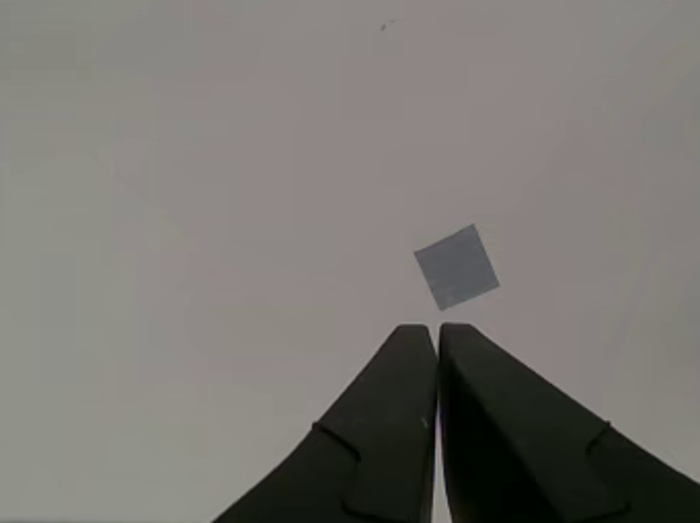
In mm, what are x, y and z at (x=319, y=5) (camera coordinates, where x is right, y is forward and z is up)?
(-12, 294, 95)

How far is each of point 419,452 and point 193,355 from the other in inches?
9.55

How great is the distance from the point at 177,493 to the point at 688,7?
258 mm

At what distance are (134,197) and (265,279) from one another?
0.058 meters

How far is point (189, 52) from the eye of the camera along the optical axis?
29.8 cm

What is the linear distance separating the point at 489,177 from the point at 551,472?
234 mm

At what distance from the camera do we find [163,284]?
0.302 m

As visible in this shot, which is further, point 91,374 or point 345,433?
point 91,374

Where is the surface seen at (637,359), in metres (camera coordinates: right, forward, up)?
(0.103, 0.290, -0.035)

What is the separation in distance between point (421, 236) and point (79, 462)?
6.07 inches

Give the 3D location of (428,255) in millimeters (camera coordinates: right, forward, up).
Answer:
(28, 294, 2)

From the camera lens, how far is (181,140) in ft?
0.983

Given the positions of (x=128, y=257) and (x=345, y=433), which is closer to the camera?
(x=345, y=433)

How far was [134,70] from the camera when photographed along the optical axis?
30.0cm

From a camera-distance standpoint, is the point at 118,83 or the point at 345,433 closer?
the point at 345,433

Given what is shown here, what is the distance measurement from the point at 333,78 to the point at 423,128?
0.124 feet

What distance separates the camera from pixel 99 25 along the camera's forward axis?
0.987ft

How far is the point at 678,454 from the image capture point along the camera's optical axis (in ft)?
0.955

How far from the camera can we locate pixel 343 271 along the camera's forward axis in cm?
29.7

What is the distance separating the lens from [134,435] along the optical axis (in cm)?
30.4

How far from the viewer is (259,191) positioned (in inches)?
11.73
